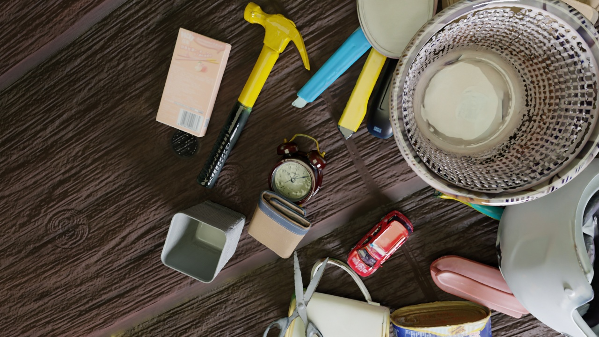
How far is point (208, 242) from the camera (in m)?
0.64
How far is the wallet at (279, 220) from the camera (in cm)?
67.7
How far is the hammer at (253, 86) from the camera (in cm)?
68.6
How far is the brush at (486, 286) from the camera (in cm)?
63.9
